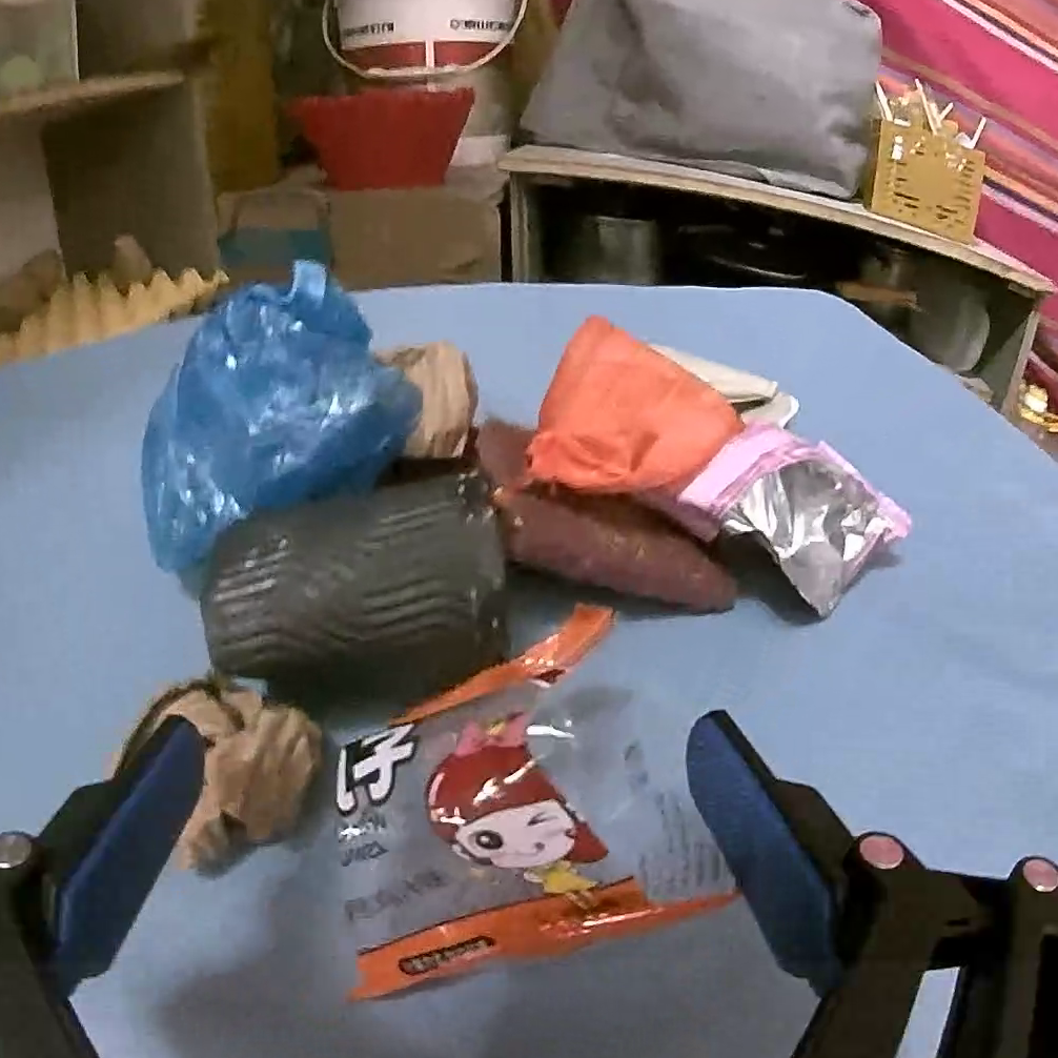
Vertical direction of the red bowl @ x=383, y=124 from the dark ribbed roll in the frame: up
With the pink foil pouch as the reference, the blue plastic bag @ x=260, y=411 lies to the left in the picture.
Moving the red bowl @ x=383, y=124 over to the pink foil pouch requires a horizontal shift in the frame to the right.
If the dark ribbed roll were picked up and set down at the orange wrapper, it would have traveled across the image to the right.
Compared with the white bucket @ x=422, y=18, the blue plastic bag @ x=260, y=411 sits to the left in the photo.
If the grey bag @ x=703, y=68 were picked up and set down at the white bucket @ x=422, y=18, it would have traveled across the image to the left.
